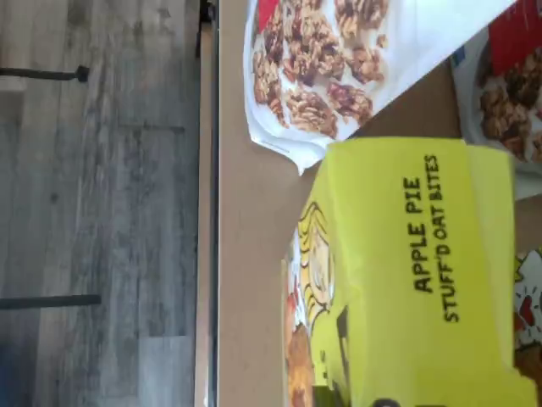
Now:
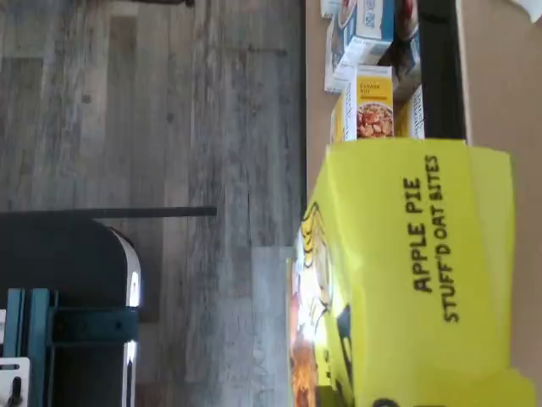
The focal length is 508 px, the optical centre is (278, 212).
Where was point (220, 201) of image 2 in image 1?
[106, 288]
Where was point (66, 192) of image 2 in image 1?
out of view
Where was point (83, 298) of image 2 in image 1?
out of view
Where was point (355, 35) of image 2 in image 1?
hidden
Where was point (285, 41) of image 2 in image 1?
[183, 118]
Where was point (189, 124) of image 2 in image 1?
[75, 204]
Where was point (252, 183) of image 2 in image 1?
[143, 267]
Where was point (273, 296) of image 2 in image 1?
[161, 392]
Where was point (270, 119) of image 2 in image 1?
[165, 198]
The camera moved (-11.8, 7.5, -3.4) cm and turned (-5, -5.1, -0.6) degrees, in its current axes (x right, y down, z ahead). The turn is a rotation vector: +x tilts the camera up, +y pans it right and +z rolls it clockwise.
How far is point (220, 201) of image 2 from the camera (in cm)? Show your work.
Same point in image 1: (106, 288)
Lens distortion: small
With the camera's turn undone = (106, 288) rotated by (5, 5.1, 0.6) degrees = (156, 240)
Disparity in x = 156 - 220 = -64 px
Pixels from centre = 156 - 278 = -122 px
Depth = (focal length * move right - pixels from centre * move ahead) / disparity = (508 * (-11.8) - (-122) * (-3.4)) / (-64) = (-5994.4 - 414.8) / (-64) = -6409.2 / (-64) = 100.1 cm
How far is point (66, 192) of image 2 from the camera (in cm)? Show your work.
Same point in image 1: out of view, so can't triangulate
Estimated depth ~ 99.4 cm
